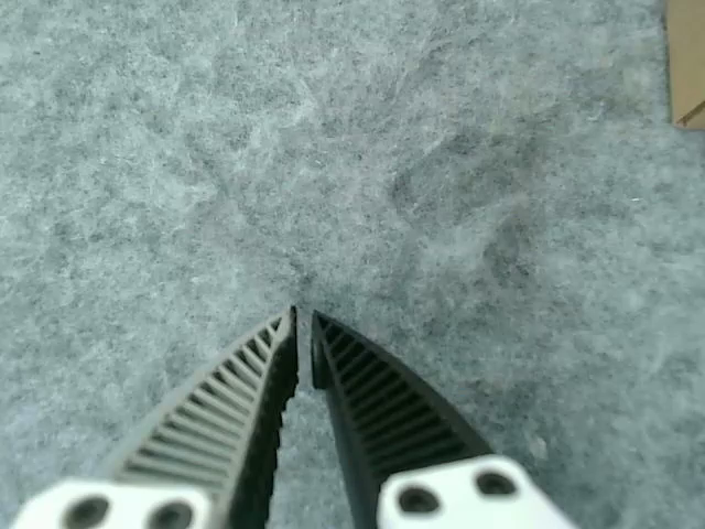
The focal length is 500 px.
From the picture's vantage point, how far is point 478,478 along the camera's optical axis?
7.5cm

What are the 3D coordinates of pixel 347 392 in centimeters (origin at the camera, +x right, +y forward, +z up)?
(-0.1, 10.2, -2.5)

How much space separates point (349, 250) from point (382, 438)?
68 millimetres

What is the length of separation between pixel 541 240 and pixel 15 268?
0.15 m

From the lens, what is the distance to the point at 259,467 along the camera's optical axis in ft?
0.29

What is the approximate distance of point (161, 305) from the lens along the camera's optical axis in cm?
14.4

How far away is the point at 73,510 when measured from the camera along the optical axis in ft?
0.23

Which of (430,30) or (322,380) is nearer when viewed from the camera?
(322,380)

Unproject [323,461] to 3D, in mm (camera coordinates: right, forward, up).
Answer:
(-8, 135, -52)

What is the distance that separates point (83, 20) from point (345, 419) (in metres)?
0.16

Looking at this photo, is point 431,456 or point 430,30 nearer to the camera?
point 431,456

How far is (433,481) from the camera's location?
0.07m

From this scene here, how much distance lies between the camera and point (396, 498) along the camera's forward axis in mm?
71

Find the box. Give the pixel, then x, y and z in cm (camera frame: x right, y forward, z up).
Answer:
(691, 66), at (10.2, 14.8, 6.1)

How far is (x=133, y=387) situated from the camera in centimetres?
14.0

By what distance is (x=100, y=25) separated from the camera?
0.16 m

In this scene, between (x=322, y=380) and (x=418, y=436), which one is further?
(x=322, y=380)

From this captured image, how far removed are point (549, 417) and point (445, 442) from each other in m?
0.06
